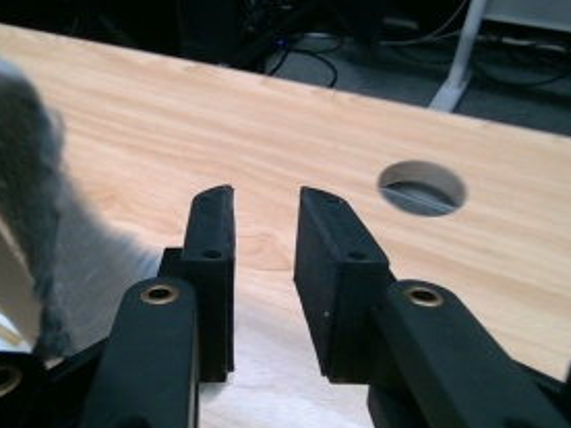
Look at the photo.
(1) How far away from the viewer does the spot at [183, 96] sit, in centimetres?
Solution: 35.8 cm.
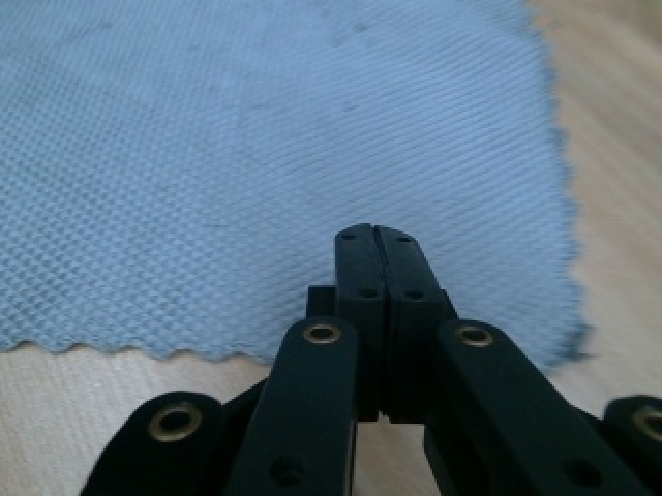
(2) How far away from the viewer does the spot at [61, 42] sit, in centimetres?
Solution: 17.1 cm.
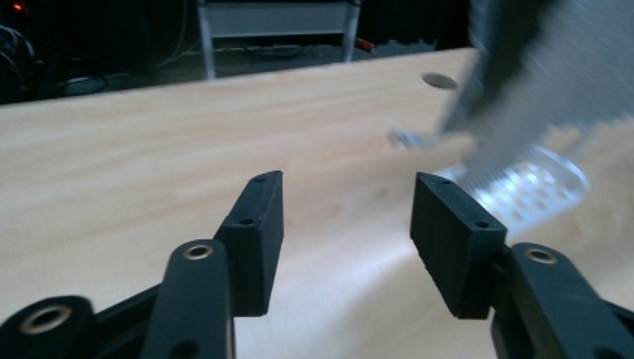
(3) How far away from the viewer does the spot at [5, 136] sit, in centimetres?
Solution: 28.5 cm.
